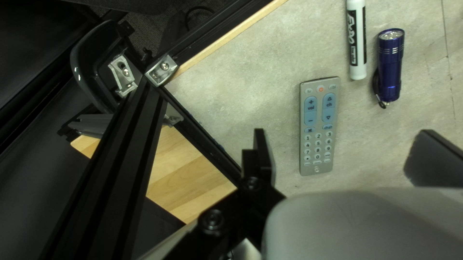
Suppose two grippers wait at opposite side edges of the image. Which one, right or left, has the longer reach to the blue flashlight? Left.
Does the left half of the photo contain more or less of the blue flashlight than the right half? Less.
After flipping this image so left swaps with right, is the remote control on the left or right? Left.
